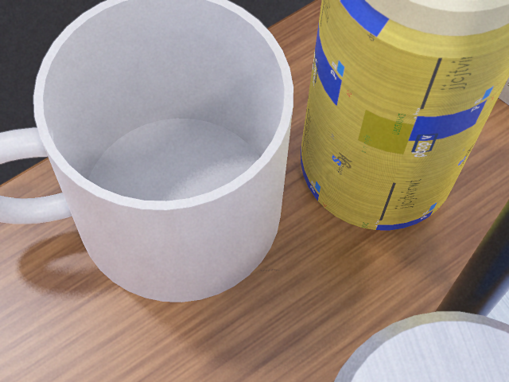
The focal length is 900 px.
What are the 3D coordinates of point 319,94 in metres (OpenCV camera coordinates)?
(0.023, -0.034, 0.314)

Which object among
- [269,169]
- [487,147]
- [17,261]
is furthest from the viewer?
[487,147]

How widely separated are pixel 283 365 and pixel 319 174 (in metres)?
0.08

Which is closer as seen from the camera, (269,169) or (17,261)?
(269,169)

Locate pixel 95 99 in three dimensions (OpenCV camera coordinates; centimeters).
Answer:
(-6.2, -3.5, 34.7)

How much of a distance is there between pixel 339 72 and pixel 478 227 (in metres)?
0.12

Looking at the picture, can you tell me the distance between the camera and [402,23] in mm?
249

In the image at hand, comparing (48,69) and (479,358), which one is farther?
(48,69)

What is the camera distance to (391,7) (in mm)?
246

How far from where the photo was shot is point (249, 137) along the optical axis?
0.38m

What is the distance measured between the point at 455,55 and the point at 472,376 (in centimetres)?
8.9

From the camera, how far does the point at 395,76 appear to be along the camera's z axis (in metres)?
0.27

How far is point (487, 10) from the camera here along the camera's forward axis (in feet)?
0.79

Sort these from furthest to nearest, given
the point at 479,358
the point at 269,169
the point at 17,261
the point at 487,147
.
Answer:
1. the point at 487,147
2. the point at 17,261
3. the point at 269,169
4. the point at 479,358

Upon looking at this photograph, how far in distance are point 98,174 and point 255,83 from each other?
0.08m

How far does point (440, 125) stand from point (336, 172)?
0.192ft

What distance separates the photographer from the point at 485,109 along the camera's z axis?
0.971 ft

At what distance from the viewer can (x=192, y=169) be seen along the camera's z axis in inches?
14.94

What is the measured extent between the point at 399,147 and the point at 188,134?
114mm

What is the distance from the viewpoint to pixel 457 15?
241 millimetres

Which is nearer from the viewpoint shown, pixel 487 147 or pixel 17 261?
pixel 17 261

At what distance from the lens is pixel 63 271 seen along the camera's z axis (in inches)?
14.29

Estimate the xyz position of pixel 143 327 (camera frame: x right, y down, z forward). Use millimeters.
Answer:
(-44, 54, 354)
